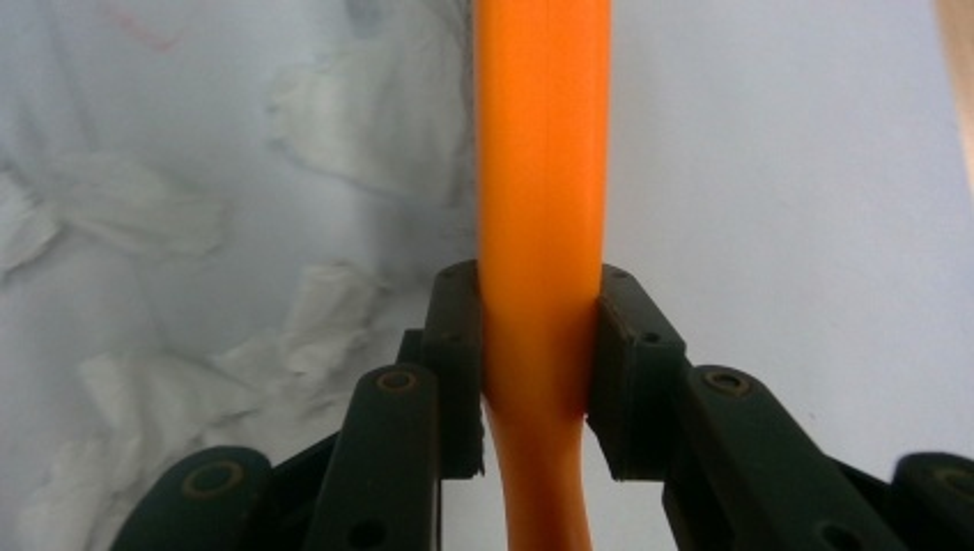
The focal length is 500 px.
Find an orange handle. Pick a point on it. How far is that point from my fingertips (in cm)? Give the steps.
Where the fingertips would meet: pixel (525, 304), depth ≈ 11.2 cm
Orange handle: pixel (543, 40), depth ≈ 7.8 cm
Ahead = object depth − fingertip depth = 7.8 − 11.2 = -3.4 cm
Right of the fingertips ≈ 0.0 cm
Down from the fingertips ≈ -4.3 cm
Total distance = √(ahead² + right² + down²) = √((-3.4)² + 0.0² + (-4.3)²) = 5.5 cm
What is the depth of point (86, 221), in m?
0.130
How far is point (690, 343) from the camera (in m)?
0.175
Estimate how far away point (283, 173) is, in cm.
14.2
